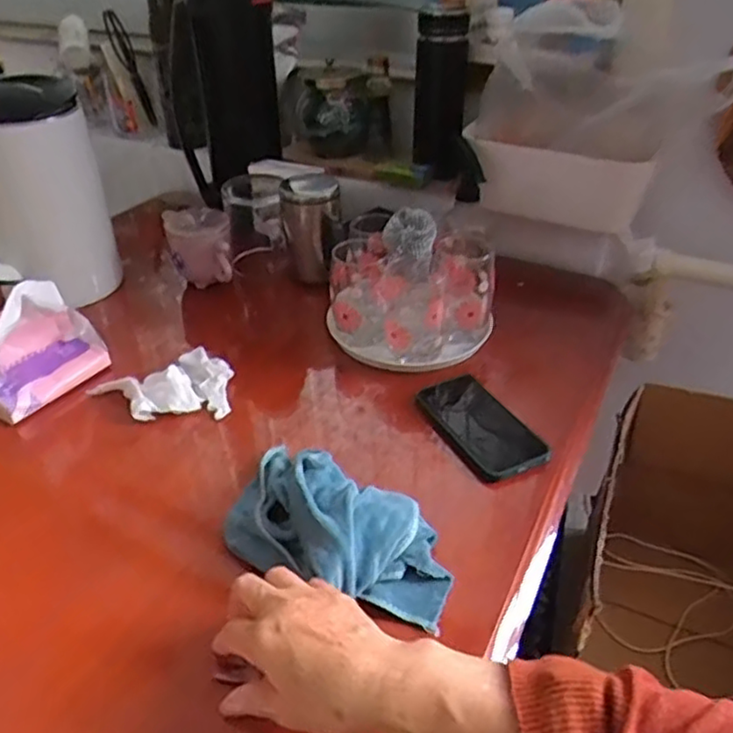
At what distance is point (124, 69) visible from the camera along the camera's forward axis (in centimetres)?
113.5

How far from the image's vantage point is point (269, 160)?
95.1cm

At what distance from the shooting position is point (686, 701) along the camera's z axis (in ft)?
1.098

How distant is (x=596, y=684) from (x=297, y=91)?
904 mm

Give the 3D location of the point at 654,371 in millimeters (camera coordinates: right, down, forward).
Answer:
(428, 7, 1010)

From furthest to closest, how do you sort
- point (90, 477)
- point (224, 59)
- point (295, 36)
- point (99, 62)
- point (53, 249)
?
point (99, 62), point (295, 36), point (224, 59), point (53, 249), point (90, 477)

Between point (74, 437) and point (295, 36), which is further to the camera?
point (295, 36)

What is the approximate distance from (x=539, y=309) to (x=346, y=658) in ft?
2.057

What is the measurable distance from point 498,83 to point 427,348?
374 millimetres

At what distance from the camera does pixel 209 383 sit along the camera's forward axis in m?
0.698

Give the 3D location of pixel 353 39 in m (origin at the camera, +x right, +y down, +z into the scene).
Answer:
(-0.019, -0.500, 1.037)

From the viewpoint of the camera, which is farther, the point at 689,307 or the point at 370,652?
the point at 689,307

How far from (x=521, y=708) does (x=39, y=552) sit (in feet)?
1.308

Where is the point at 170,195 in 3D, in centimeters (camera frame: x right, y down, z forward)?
(-33.2, -28.9, 114.9)

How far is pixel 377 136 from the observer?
3.444 feet

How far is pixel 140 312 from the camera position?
3.010 feet

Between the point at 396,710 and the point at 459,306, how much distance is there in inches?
18.44

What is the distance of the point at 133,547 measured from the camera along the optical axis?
0.551m

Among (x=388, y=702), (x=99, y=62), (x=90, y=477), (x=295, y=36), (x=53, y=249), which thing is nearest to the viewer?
(x=388, y=702)

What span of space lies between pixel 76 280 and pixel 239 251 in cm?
22.1

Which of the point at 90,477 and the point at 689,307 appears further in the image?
the point at 689,307

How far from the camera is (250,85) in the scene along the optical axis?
90.9 centimetres

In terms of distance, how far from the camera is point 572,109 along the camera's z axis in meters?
0.799
